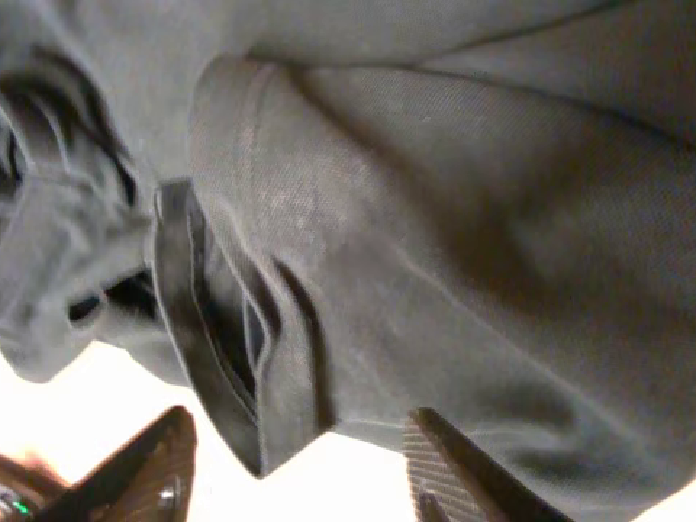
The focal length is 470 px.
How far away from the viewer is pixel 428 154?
0.428 ft

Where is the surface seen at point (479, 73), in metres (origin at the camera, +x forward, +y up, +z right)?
(0.124, 0.048, 0.033)

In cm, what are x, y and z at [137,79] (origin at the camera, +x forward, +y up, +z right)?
(16.9, 6.9, -7.9)

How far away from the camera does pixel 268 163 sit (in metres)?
0.139

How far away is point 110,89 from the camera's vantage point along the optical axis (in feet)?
0.565

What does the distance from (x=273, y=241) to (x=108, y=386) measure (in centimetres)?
27.5

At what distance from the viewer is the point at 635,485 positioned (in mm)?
146

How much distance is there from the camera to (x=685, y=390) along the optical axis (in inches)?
5.20

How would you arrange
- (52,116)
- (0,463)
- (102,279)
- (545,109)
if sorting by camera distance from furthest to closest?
(0,463)
(102,279)
(52,116)
(545,109)

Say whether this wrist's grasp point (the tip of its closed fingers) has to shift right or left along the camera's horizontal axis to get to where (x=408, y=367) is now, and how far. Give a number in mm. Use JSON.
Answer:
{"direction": "right", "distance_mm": 30}

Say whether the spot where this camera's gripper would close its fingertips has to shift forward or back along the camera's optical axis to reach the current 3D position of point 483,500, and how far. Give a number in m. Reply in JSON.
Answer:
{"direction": "back", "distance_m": 0.034}

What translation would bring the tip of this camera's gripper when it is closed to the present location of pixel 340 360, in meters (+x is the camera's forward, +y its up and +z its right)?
(0.072, 0.000, 0.007)

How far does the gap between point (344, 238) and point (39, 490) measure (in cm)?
63.2

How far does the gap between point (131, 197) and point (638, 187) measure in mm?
177

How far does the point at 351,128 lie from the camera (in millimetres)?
132

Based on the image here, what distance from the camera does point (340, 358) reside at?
0.545ft

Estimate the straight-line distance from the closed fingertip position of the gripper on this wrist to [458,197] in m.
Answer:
0.075

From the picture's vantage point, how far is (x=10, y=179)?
20.3 cm

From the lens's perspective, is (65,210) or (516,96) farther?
(65,210)

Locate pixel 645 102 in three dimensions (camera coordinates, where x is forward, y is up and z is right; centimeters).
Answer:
(11.6, 3.7, 6.9)

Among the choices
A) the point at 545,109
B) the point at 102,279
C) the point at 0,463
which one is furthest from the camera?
the point at 0,463

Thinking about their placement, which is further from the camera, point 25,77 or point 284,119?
point 25,77

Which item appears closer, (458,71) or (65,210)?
(458,71)

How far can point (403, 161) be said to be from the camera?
13.1cm

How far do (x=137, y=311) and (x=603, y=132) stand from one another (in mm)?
203

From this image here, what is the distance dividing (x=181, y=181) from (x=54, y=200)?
5.7 centimetres

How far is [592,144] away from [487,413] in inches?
3.34
